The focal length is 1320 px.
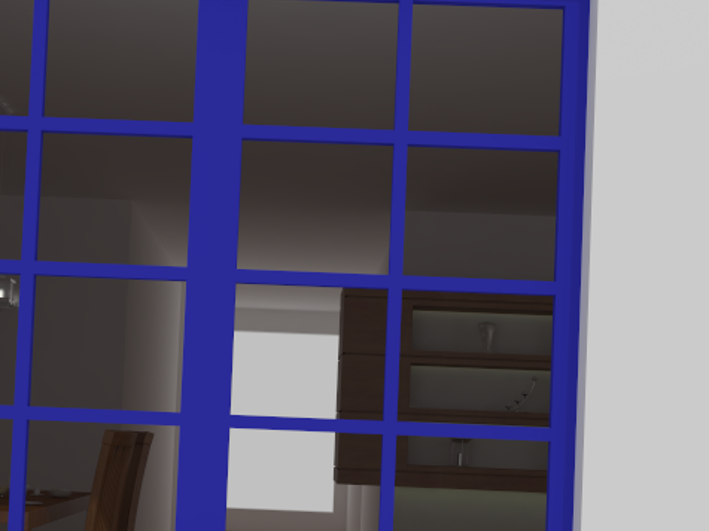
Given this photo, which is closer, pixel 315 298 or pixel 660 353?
pixel 660 353

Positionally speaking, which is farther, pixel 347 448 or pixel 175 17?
pixel 347 448

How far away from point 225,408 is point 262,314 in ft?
38.9

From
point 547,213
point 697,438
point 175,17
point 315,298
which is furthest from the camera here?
point 315,298

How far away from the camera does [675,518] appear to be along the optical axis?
294 centimetres

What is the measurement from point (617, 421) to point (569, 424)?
0.40ft

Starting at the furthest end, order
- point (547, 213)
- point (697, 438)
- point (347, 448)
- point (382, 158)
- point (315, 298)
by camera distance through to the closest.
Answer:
point (315, 298), point (547, 213), point (347, 448), point (382, 158), point (697, 438)

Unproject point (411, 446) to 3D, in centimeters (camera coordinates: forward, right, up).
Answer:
(803, 35, -111)

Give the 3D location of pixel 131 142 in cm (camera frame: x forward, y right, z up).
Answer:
(660, -111, 61)

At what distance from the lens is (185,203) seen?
826 centimetres

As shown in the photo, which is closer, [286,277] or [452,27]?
[286,277]

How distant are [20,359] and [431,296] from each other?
5.01m

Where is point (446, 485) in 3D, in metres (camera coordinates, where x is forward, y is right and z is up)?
(7.71, 0.54, -1.29)

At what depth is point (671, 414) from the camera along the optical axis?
117 inches

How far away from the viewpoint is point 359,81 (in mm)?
5388

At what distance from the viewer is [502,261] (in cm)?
827

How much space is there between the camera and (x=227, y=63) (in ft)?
10.2

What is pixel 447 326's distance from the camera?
814 centimetres

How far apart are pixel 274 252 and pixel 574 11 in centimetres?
723

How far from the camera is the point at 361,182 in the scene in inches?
293

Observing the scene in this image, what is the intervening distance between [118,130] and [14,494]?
876mm

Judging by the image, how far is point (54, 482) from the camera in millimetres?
7961

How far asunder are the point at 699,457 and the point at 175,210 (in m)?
5.96
